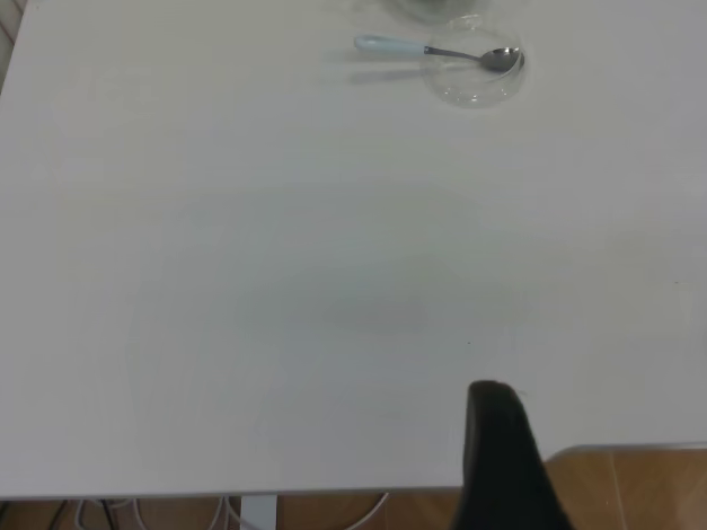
Q1. Does the spoon located at [390, 44] lie farther from the camera than the surface at [607, 308]? True or false?
A1. True

Q2. checking depth order, the surface at [538, 42] or the surface at [699, 302] nearer the camera? Reply in plain English.
A2. Looking at the surface at [538, 42] and the surface at [699, 302], what sits nearer the lens is the surface at [699, 302].

Q3. In this photo, does the surface at [468, 272] lie less than 0.2 m from the point the shot was taken from? True or false?
A3. False

